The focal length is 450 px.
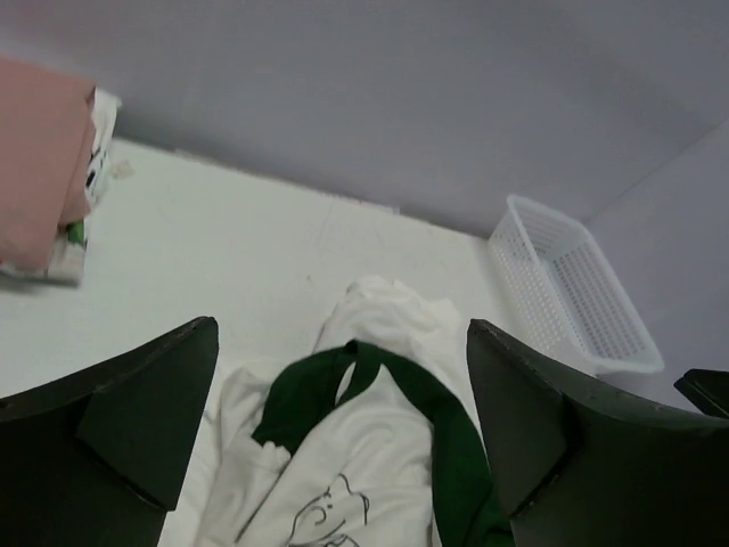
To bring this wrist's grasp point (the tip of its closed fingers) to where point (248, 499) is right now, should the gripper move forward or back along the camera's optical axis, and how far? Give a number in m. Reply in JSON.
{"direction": "forward", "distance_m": 0.211}

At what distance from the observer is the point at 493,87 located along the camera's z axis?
0.628 metres

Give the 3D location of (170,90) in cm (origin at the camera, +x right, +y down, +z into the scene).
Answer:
(-22.8, -23.0, 54.5)

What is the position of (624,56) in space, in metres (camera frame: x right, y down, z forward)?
(0.379, -0.312, 0.623)

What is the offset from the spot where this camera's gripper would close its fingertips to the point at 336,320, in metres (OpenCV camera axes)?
(-0.019, 0.038, 0.422)

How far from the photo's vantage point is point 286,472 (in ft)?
1.208

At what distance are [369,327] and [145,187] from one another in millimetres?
323

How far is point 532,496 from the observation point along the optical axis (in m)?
0.092

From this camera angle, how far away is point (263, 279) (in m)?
0.555

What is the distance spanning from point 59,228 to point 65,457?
0.418 m

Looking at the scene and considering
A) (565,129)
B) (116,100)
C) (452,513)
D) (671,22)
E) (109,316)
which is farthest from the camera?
(565,129)

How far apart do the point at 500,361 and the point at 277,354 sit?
16.41 inches

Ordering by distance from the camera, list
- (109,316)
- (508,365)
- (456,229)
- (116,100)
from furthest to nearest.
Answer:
(456,229)
(116,100)
(109,316)
(508,365)

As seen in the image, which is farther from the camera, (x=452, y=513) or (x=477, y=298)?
(x=477, y=298)

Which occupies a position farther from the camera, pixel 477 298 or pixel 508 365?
pixel 477 298

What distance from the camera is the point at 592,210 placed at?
36.58 inches

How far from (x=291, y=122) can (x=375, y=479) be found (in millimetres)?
464

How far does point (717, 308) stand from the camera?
2.418ft

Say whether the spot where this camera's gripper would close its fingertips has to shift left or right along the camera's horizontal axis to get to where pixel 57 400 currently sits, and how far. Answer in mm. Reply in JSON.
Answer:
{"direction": "left", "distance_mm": 47}

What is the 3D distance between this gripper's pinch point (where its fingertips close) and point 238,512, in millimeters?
286

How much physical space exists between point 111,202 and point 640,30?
0.710 m

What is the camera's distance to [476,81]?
0.615 m

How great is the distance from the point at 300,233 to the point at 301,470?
34.8 cm

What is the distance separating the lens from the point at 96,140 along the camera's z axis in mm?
478

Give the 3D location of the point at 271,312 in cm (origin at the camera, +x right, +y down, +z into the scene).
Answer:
(-10.0, 4.2, 53.4)

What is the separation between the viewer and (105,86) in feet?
1.723

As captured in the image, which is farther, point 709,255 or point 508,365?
point 709,255
